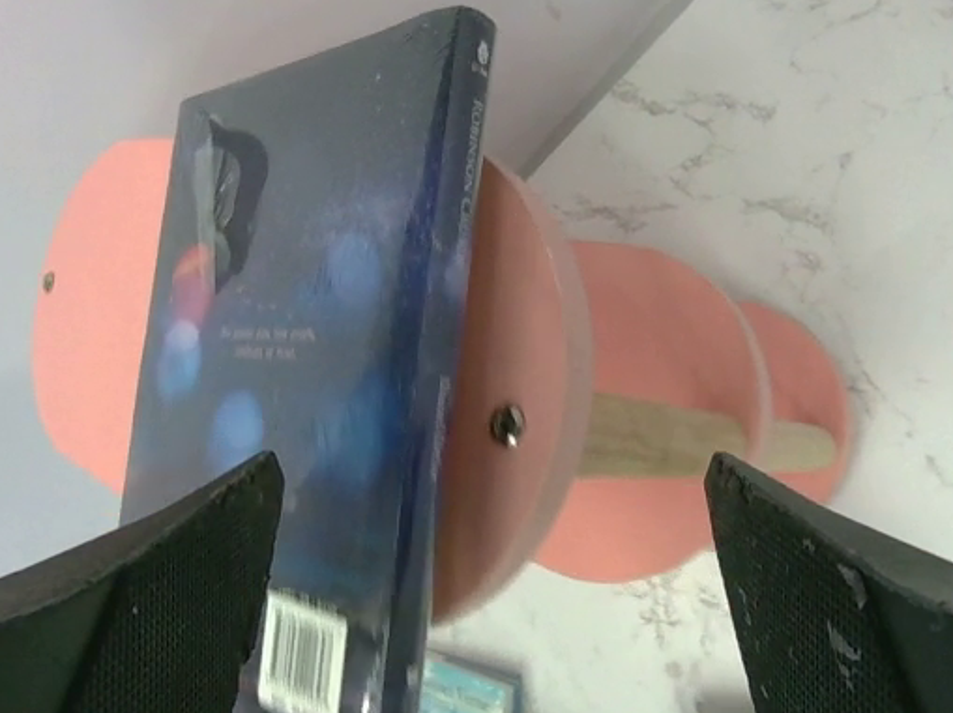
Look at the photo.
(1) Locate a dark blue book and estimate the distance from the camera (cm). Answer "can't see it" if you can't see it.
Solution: <315, 382>, 21.6 centimeters
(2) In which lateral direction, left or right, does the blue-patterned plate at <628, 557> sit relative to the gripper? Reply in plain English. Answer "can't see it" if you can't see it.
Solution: can't see it
